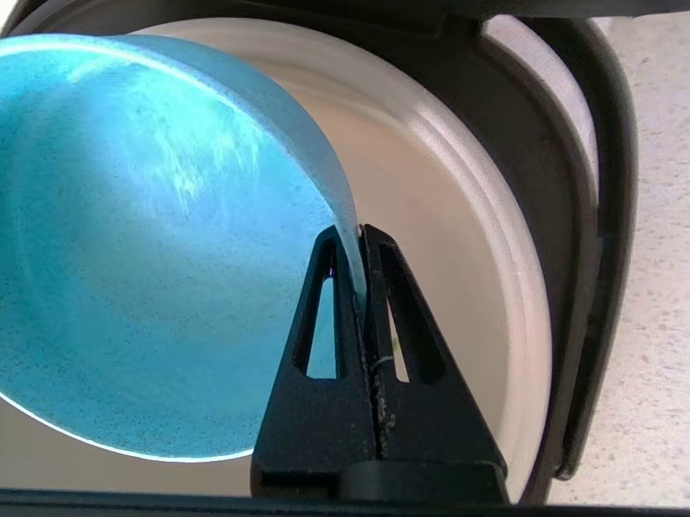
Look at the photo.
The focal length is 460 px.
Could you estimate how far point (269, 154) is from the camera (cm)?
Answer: 14.5 cm
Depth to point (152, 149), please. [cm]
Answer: 14.4 cm
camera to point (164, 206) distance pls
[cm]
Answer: 15.5 cm
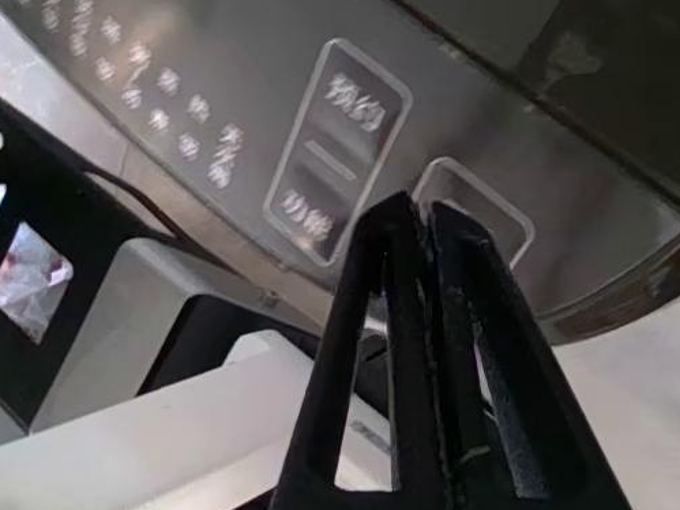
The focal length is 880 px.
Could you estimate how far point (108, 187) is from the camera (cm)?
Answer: 48.1 cm
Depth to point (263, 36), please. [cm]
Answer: 17.9 cm
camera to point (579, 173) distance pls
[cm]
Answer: 15.0 cm
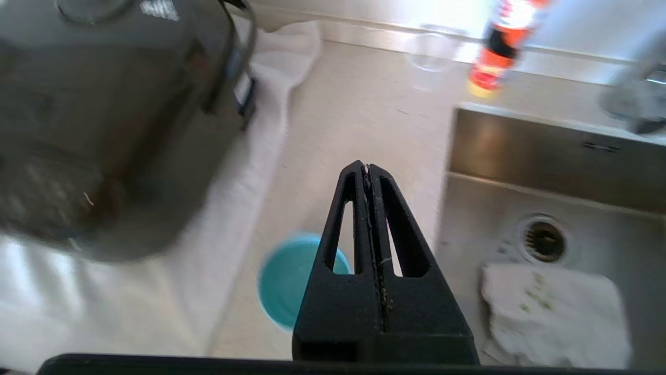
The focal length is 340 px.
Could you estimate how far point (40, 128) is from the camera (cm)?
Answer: 30.8 cm
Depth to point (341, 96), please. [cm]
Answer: 58.5 cm
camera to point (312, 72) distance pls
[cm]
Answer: 60.8 cm
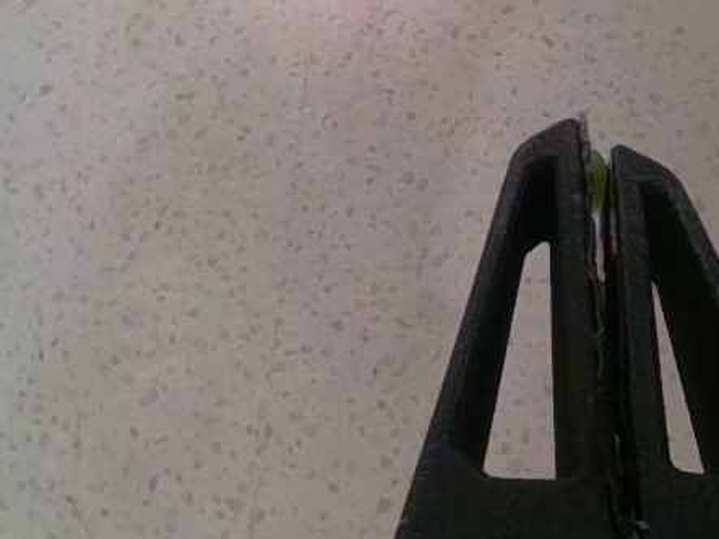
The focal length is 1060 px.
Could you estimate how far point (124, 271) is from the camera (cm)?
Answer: 34.3 cm
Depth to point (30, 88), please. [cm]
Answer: 37.9 cm
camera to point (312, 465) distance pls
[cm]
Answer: 30.5 cm
